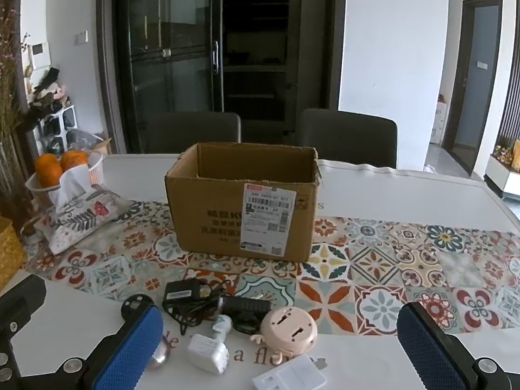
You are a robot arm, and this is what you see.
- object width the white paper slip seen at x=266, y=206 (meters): 0.073
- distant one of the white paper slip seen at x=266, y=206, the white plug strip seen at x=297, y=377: white paper slip
